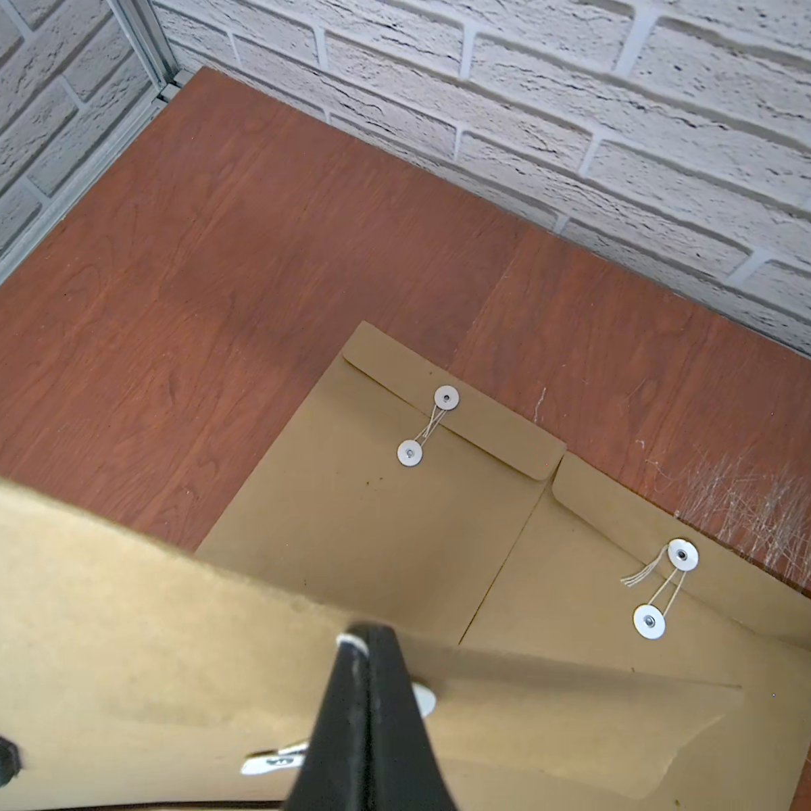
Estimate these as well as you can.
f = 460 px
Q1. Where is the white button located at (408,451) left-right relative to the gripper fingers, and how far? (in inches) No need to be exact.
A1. Looks like 1 inch right.

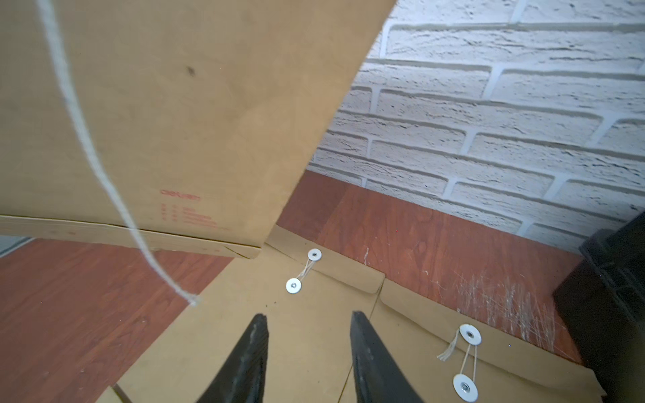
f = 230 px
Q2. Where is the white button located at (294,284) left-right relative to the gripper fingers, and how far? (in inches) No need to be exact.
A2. Looks like 1 inch left.

